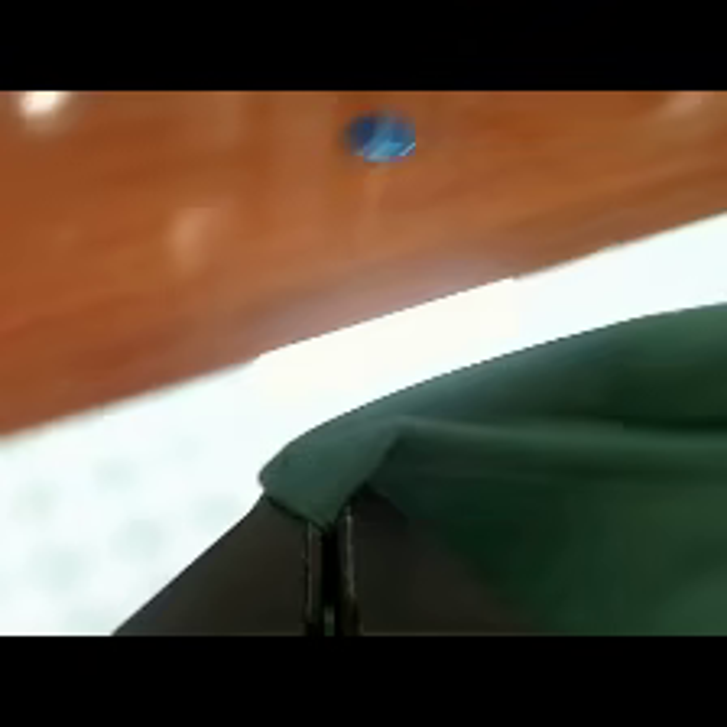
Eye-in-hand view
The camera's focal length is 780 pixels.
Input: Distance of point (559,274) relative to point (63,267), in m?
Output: That's roughly 0.618 metres.
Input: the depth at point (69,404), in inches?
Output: Estimated at 32.4 inches.
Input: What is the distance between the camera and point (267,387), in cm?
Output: Its depth is about 86.0 centimetres.
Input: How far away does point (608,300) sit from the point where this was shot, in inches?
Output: That's 39.6 inches.
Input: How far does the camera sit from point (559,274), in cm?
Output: Point (559,274) sits about 102.7 centimetres away.
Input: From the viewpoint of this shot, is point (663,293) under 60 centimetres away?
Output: nope
